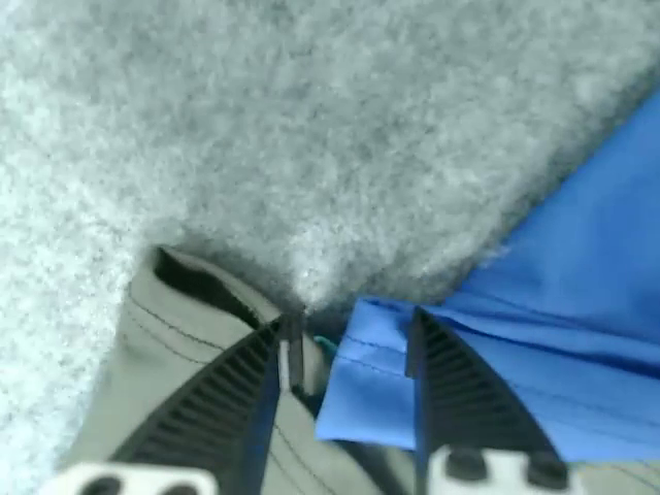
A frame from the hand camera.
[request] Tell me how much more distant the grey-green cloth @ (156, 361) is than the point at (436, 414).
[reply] 44 mm
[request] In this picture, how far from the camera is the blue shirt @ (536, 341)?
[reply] 122 mm
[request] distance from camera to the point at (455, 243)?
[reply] 133 mm
